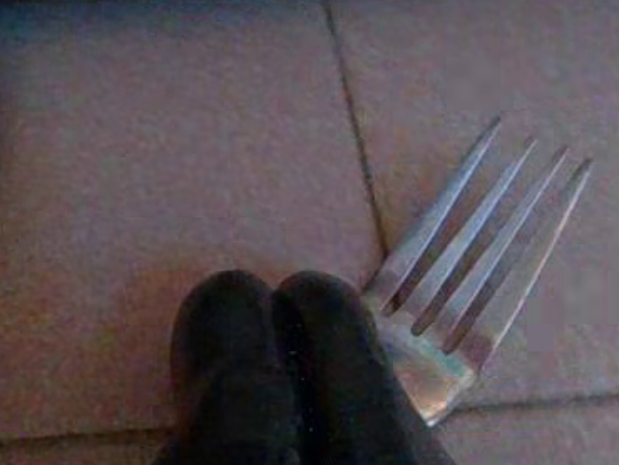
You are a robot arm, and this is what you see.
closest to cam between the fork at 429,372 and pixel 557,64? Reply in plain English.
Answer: Going with the fork at 429,372.
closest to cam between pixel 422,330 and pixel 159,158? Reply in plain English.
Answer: Going with pixel 422,330.
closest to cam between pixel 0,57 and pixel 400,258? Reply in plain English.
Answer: Going with pixel 400,258.
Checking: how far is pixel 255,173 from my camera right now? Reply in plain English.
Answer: About 0.130 metres.
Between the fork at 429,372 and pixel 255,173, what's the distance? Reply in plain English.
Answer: 0.051 metres
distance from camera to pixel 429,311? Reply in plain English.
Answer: Estimated at 0.110 metres.
